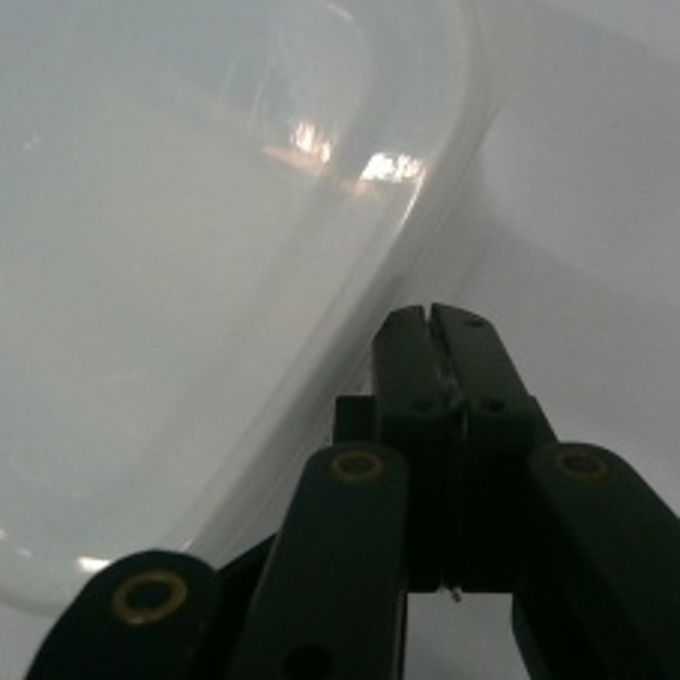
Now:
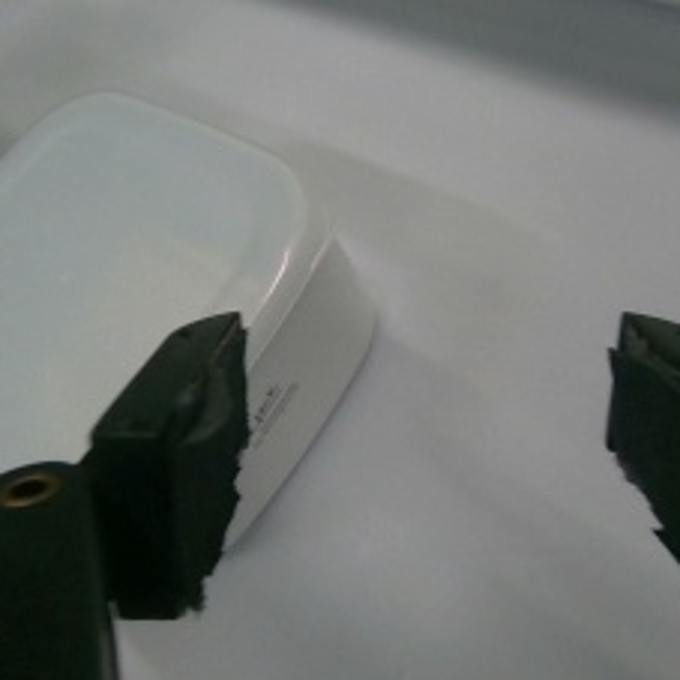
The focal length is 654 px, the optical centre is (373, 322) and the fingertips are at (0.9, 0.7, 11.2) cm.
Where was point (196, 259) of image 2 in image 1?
[251, 136]
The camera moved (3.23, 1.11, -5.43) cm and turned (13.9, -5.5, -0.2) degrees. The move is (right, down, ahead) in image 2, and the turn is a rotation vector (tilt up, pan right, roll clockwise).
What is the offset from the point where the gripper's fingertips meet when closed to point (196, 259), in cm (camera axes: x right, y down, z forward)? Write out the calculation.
Match in image 1: (251, 136)
Lens distortion: small
With the camera's turn undone = (251, 136) rotated by (-13.9, 5.5, 0.2) degrees = (319, 301)
Disparity in x = 319 - 196 = 123 px
Pixels from centre = 319 - 373 = -54 px
Depth = (focal length * move right - pixels from centre * move ahead) / disparity = (654 * 3.23 - (-54) * (-5.43)) / 123 = (2112.42 - 293.22) / 123 = 1819.2 / 123 = 14.8 cm
Right of the camera = (x - centre x) * depth / focal length = (196 - 373) * 14.8 / 654 = -4.0 cm
Down from the camera = (y - centre y) * depth / focal length = (259 - 322) * 14.8 / 654 = -1.4 cm
Offset = (right, down, depth) - fingertips = (-4.0, -1.4, 14.8) - (0.9, 0.7, 11.2) = (-4.9, -2.1, 3.6) cm
Would closing now pinch that exact spot? no
